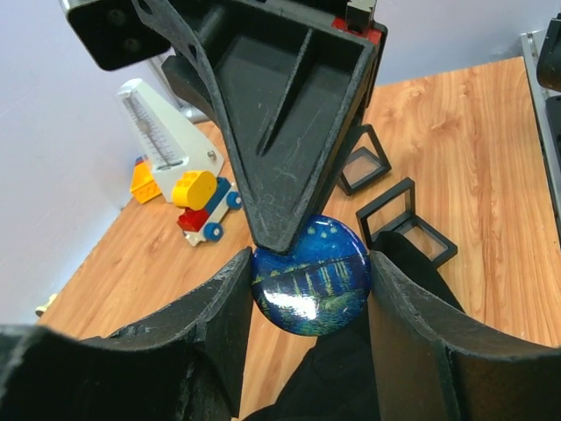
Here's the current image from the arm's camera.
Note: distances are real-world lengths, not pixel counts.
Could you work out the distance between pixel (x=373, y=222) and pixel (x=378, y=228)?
0.014 m
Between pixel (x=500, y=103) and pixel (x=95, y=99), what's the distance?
0.709 m
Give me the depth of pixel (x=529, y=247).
0.348 m
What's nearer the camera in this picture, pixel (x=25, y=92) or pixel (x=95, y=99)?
pixel (x=25, y=92)
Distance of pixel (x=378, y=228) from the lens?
0.450 m
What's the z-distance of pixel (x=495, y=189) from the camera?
0.415 m
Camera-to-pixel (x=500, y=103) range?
0.513 m
